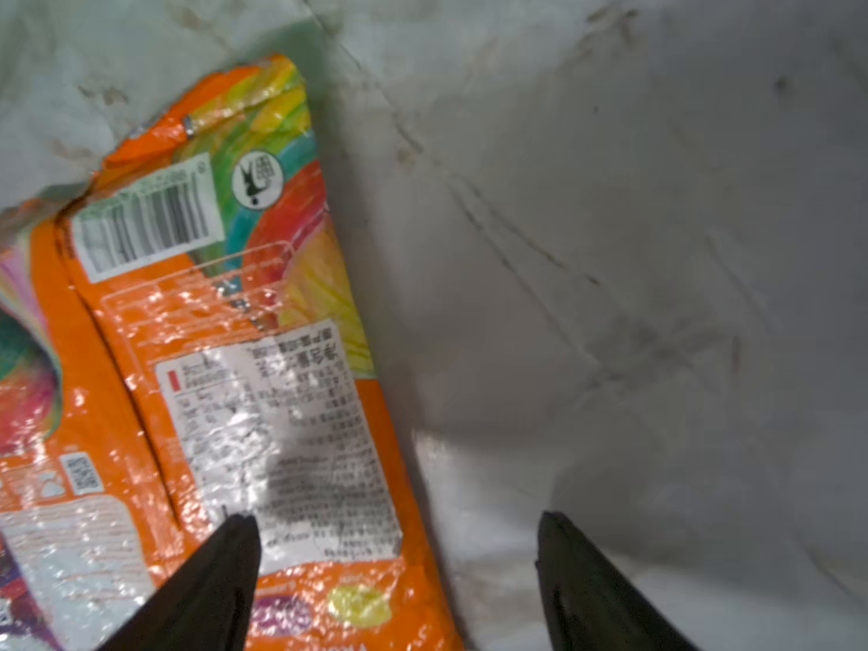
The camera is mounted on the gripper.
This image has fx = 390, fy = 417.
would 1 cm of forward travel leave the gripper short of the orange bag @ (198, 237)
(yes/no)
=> Yes
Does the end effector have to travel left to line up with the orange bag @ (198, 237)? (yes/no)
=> Yes
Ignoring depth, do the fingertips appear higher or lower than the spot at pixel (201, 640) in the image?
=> Higher
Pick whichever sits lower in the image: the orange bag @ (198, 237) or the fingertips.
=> The fingertips
